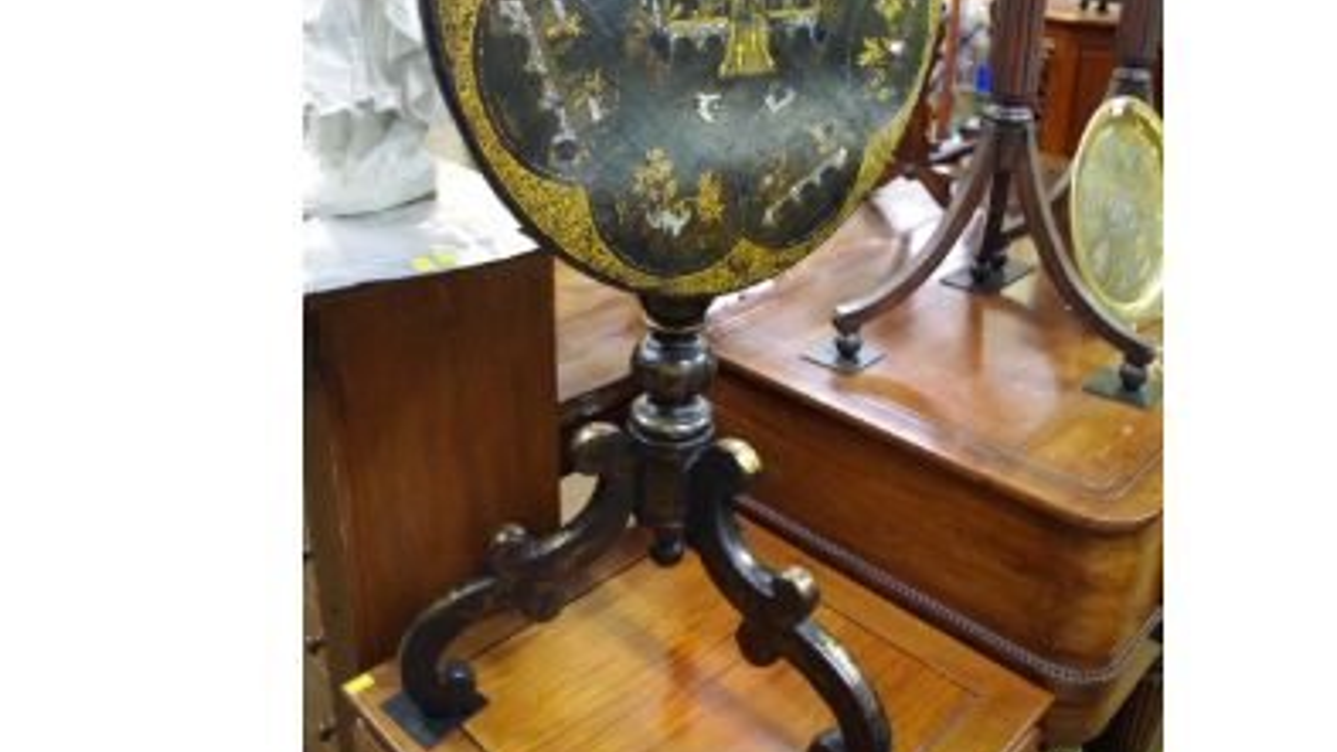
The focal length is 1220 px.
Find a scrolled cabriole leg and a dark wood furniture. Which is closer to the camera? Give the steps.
Scrolled cabriole leg: at (512, 586), depth ≈ 117.4 cm
Dark wood furniture: at (1025, 49), depth ≈ 163.3 cm
Compare the depths: 117.4 < 163.3
Closer to the camera: scrolled cabriole leg
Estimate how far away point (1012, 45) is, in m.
1.636
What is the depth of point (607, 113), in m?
0.961
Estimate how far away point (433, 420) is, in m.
1.217
